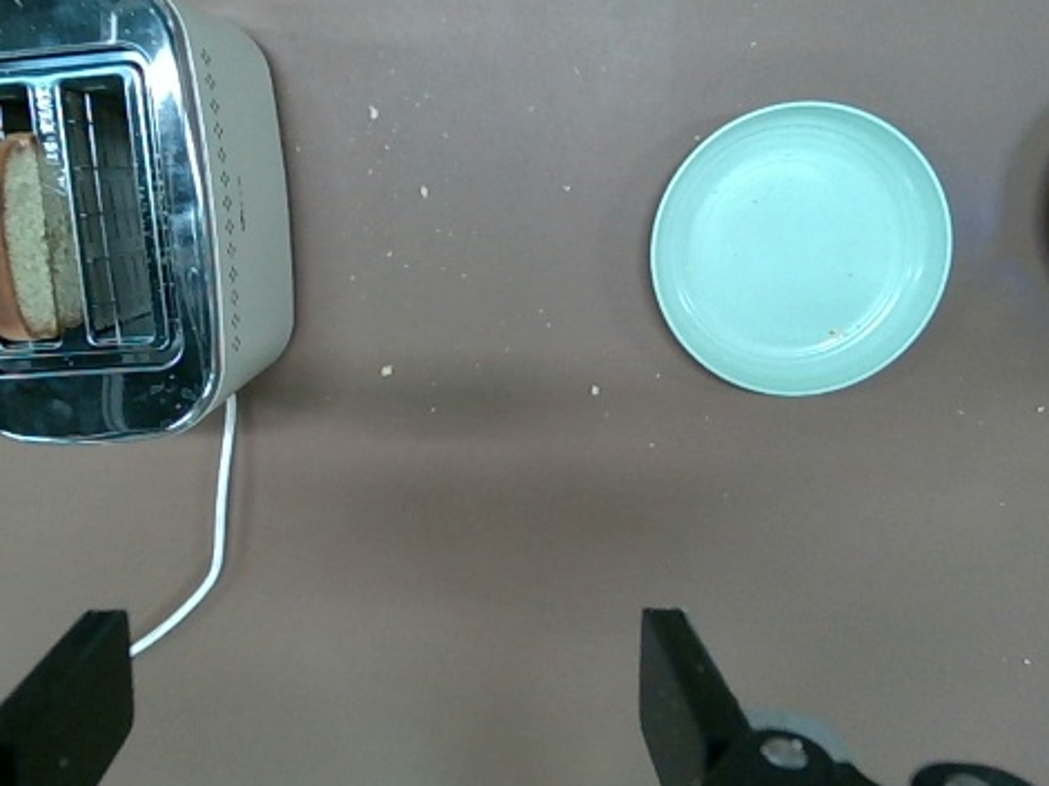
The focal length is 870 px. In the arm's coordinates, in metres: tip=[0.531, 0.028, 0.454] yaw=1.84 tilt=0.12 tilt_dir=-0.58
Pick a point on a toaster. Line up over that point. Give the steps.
Toaster: pixel (230, 214)
Going straight down, the gripper lands at: (489, 279)
Error right in the image ~ -0.136 m
Error up in the image ~ 0.058 m
Image right, in the arm's axes = (cos(yaw), sin(yaw)) = (cos(1.84), sin(1.84)) = (-0.266, 0.964)
Image up, in the arm's axes = (-sin(yaw), cos(yaw)) = (-0.964, -0.266)
Move = error right * image right + error up * image up = -0.136 * (-0.266, 0.964) + 0.058 * (-0.964, -0.266) = (-0.020, -0.147) m
Goal = tip + move = (0.531, 0.028) + (-0.020, -0.147) = (0.511, -0.119) m
Length of the move = sqrt((-0.020)**2 + (-0.147)**2) = 0.148 m
Lined up to begin with (within 0.02 m)? 0.148 >= 0.02, so no
